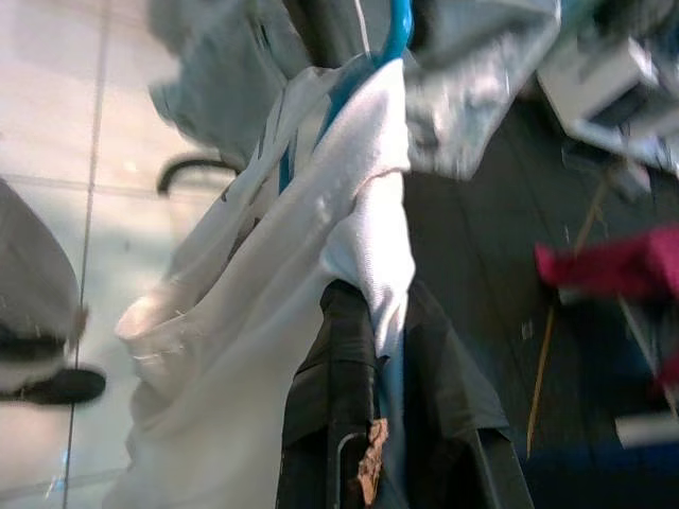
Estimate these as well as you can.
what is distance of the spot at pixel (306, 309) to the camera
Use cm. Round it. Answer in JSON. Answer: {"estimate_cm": 10}
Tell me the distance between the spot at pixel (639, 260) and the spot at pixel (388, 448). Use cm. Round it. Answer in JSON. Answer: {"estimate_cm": 119}
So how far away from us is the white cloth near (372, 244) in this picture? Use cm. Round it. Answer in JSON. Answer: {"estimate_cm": 9}
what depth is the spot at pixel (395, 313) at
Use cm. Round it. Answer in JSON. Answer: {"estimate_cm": 8}
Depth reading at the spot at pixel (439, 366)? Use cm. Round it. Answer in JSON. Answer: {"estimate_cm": 7}
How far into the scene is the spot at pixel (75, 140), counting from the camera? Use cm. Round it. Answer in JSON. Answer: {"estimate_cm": 87}
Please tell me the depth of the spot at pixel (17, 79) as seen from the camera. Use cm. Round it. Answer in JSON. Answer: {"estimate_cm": 86}
